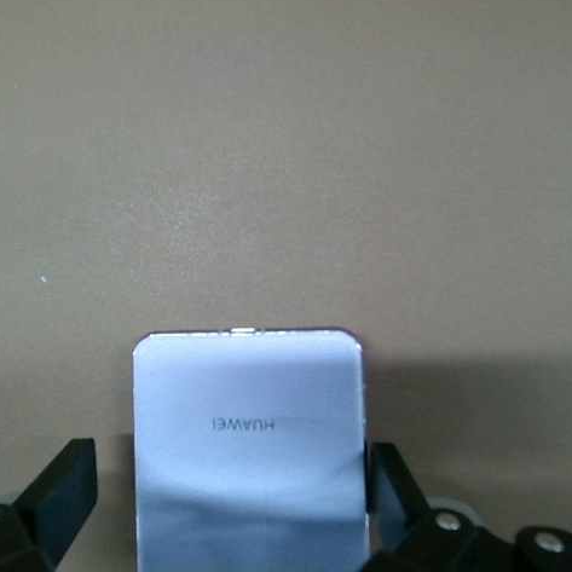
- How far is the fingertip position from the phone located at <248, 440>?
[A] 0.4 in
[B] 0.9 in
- [B] 0.9 in
